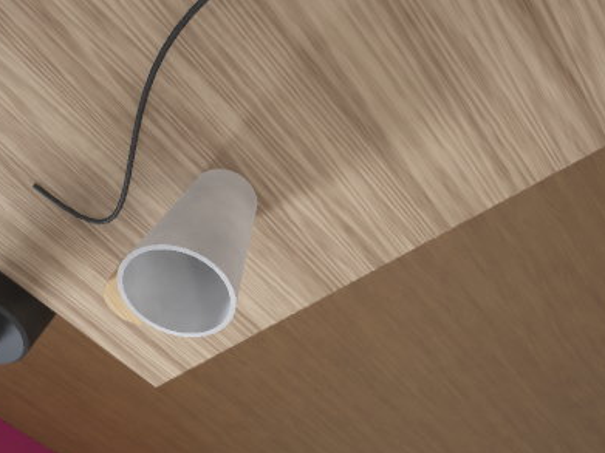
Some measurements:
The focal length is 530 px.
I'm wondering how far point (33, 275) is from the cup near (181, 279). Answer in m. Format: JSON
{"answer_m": 0.182}
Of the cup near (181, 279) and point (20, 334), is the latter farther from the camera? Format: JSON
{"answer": true}
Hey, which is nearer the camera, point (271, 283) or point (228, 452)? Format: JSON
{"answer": "point (271, 283)"}
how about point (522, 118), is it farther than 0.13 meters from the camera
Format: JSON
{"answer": true}
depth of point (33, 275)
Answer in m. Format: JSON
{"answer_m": 0.439}
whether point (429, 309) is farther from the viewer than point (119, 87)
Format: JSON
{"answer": true}
